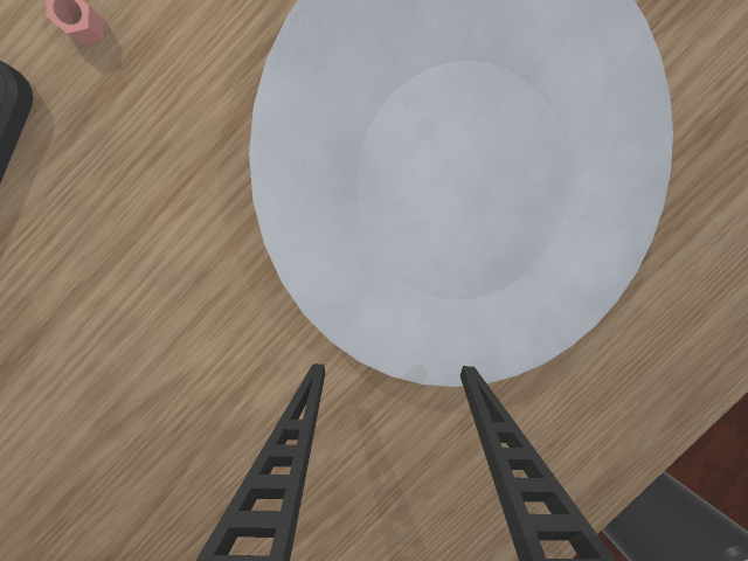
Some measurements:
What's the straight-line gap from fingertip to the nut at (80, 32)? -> Distance is 6.9 in.
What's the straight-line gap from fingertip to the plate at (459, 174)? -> Distance is 3.9 in.
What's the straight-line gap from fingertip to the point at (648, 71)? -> Distance is 7.0 in.
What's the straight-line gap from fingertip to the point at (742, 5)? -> Distance is 10.4 in.
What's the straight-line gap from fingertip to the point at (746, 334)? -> Distance is 10.3 in.
